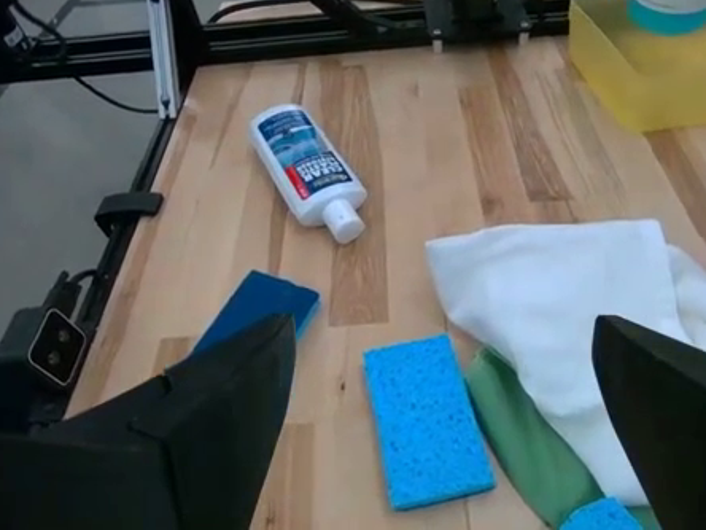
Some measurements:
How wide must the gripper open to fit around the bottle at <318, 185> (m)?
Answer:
About 0.064 meters across.
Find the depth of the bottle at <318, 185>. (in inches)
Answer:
Roughly 17.8 inches.
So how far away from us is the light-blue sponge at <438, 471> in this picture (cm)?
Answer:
Around 30.7 centimeters.
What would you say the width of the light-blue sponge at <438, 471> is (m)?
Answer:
roughly 0.061 meters
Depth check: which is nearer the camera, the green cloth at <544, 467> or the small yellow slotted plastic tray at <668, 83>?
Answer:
Should be the green cloth.
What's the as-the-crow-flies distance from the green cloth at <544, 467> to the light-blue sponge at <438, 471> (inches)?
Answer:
Looks like 2.6 inches.
